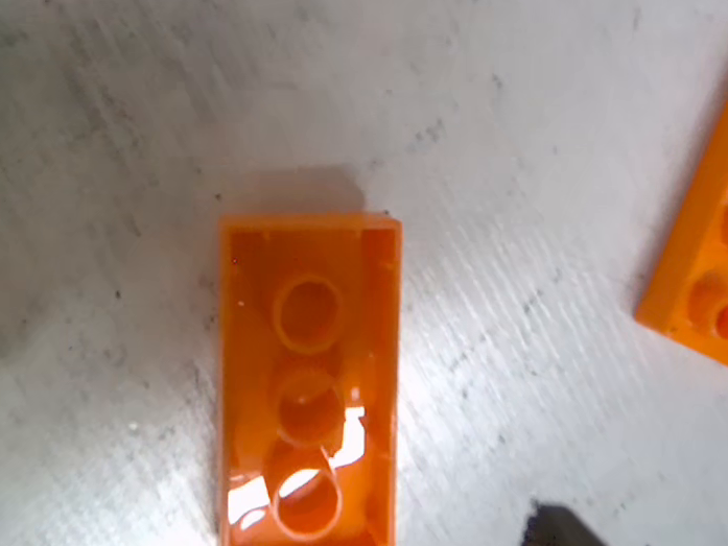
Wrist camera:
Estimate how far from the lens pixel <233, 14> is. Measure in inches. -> 4.6
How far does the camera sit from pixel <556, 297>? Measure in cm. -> 15.2
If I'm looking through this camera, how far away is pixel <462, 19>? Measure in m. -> 0.132
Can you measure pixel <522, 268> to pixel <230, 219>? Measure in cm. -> 6.2
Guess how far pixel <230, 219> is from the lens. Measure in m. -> 0.118
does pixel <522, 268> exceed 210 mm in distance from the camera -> No.
